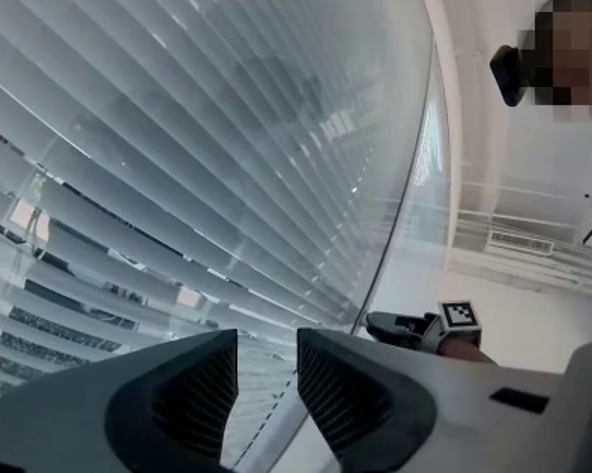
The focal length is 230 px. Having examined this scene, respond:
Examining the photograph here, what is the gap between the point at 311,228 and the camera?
269 millimetres

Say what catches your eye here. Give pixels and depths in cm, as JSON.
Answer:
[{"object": "blinds", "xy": [161, 65], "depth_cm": 10.6}]

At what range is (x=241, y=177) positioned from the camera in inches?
7.00

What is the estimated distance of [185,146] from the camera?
0.444ft

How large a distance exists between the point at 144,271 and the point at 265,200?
0.117 m

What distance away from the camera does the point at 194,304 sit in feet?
0.554

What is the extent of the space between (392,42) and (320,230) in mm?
441

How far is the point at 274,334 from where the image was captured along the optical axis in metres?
0.262

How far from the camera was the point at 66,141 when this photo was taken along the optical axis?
7.9 centimetres

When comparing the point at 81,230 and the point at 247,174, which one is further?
the point at 247,174

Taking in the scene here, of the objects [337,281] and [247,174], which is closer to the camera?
[247,174]

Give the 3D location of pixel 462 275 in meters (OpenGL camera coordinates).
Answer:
(2.170, -0.526, -2.672)

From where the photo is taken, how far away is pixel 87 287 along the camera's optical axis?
0.104 m

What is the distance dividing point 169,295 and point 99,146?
11.2 centimetres

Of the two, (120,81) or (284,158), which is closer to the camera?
(120,81)

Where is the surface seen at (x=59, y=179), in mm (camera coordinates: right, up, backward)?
(-126, 29, -81)

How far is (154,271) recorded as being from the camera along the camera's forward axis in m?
0.137

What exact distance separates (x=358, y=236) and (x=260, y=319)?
214 millimetres
